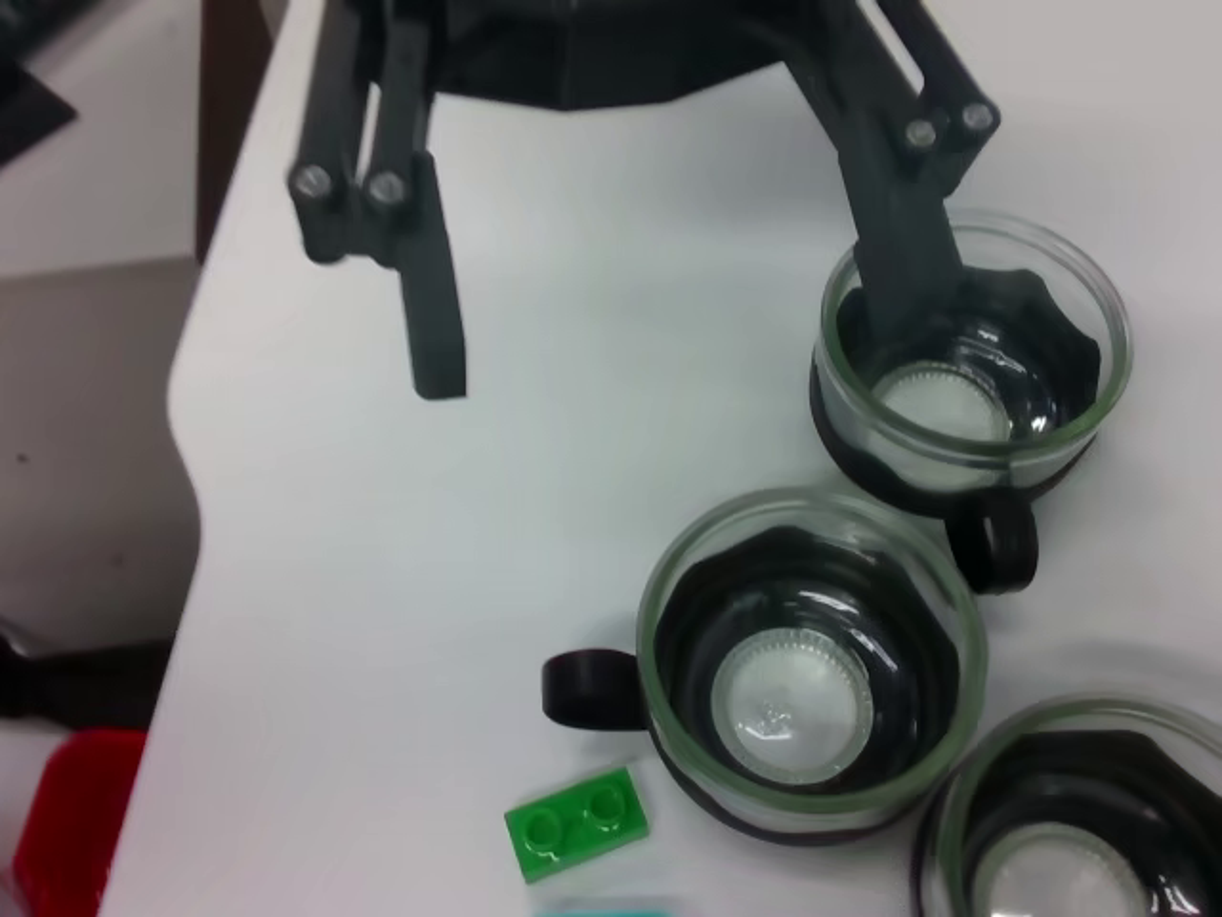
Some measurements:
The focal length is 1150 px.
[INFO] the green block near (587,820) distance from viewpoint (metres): 0.271
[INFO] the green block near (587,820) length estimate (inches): 1.2
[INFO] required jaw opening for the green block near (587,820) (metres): 0.016
